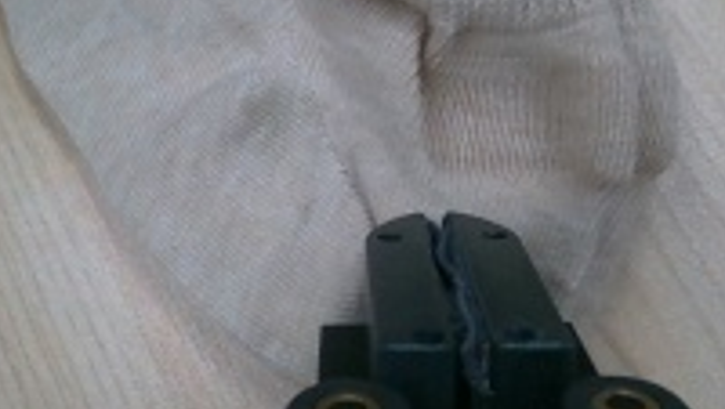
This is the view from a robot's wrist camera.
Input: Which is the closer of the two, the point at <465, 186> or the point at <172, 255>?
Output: point at <465, 186>
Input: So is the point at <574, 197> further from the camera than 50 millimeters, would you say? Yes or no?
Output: yes
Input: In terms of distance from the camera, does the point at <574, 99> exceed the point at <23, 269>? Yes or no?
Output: no
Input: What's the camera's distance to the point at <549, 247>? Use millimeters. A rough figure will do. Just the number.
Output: 97
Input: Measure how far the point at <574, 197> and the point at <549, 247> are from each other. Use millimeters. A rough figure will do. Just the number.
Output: 7
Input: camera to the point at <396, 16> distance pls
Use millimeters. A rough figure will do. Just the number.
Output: 104
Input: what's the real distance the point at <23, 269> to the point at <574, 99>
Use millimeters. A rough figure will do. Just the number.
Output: 88
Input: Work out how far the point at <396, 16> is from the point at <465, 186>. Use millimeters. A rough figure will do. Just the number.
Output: 24
